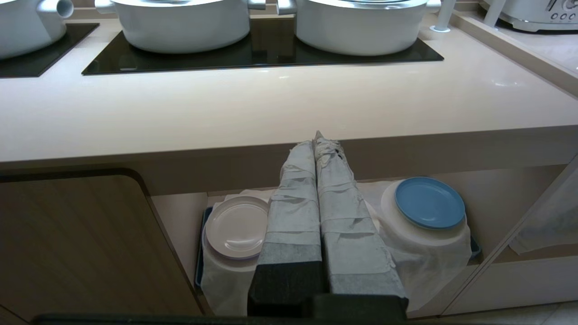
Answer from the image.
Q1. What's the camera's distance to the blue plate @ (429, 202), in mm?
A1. It's roughly 866 mm from the lens.

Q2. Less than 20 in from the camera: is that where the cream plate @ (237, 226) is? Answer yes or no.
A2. No

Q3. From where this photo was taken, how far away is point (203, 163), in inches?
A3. It's roughly 17.1 in from the lens.

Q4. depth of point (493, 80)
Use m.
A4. I'd say 0.593 m.

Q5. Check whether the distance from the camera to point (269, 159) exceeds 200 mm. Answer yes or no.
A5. Yes

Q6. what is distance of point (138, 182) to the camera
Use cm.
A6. Somewhere near 44.1 cm.

